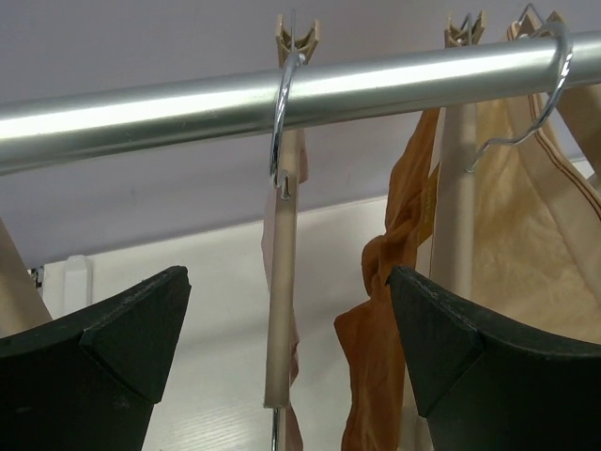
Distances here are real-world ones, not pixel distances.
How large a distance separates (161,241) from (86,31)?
0.346 m

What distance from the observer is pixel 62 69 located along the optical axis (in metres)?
0.300

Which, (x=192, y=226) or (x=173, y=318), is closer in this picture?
(x=173, y=318)

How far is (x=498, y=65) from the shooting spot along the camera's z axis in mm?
122

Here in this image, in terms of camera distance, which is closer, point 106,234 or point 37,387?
point 37,387

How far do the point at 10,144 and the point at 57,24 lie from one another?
0.233 meters

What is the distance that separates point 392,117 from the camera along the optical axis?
466mm

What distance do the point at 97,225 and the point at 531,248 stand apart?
1.706 ft

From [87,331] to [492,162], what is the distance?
13.27 inches

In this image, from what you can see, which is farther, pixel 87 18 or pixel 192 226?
pixel 192 226

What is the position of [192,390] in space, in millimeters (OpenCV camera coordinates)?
(-146, 211, 483)

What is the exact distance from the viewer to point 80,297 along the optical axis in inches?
20.09

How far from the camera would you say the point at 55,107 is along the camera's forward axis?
0.101 m

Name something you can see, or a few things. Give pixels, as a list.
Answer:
- rust-brown cloth (380, 367)
- pale hanger bar (280, 283)

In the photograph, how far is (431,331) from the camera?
0.102m

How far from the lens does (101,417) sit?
8.5 cm

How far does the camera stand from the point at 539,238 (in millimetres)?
295

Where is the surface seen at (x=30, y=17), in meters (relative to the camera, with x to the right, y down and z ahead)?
(-0.193, -0.151, 0.259)
